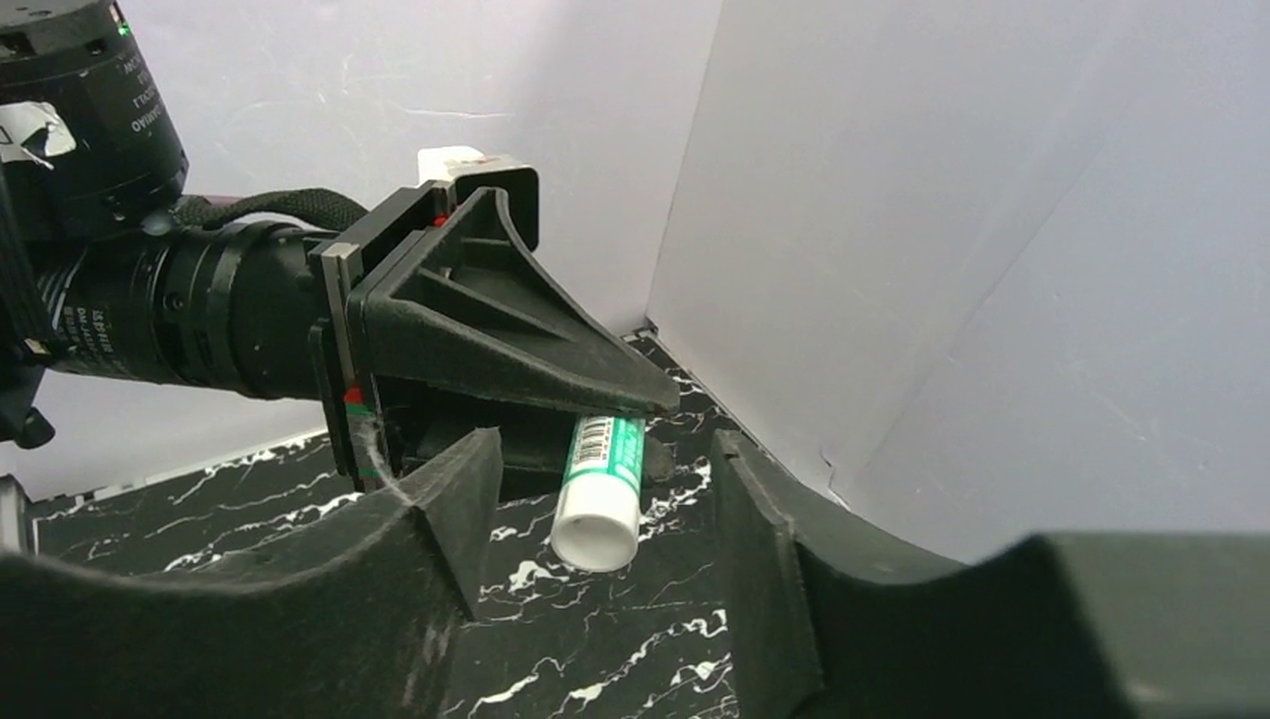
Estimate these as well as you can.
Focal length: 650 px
Wider than 4 cm? I mean the glue stick at 596,510. Answer yes or no.
Answer:
No
How far away from the viewer does the glue stick at 596,510 sit?
Answer:
14.3 cm
